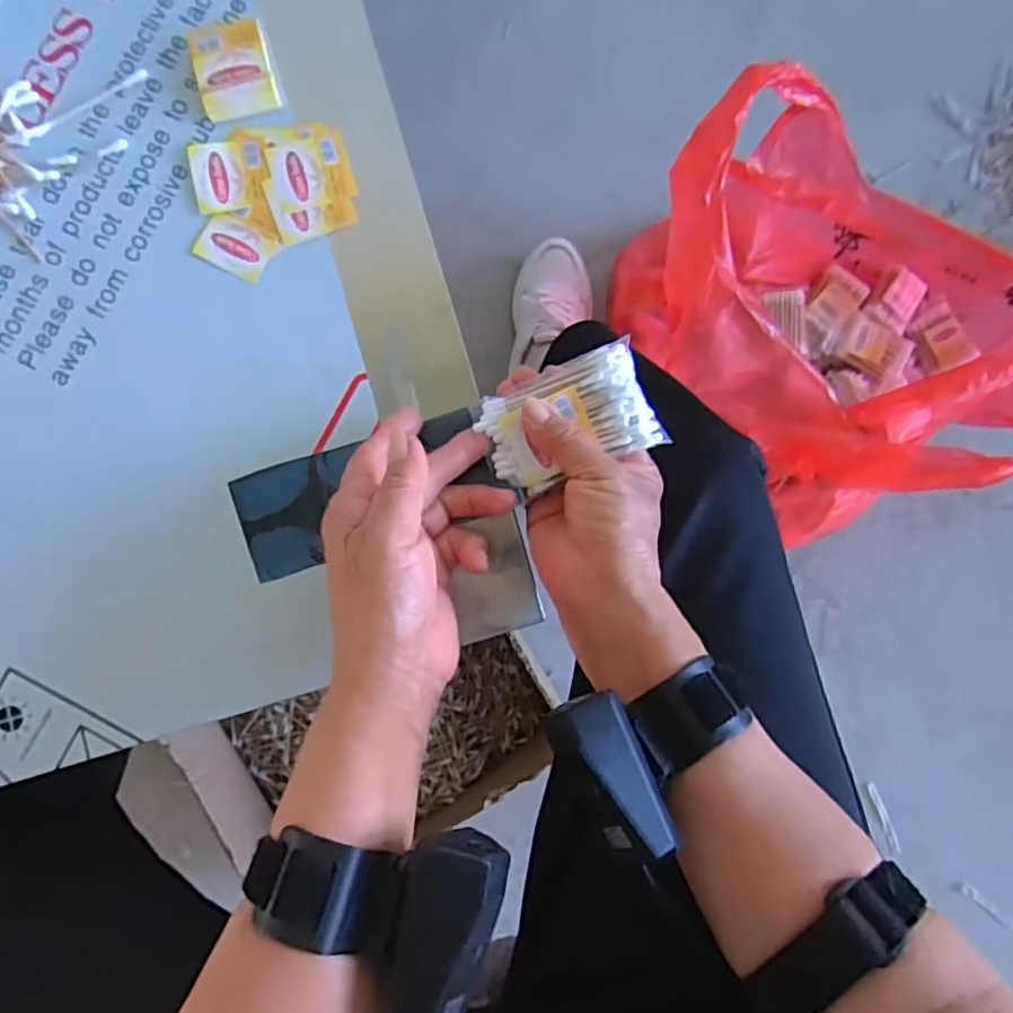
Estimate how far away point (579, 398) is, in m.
0.356
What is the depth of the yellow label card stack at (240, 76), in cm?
38.4
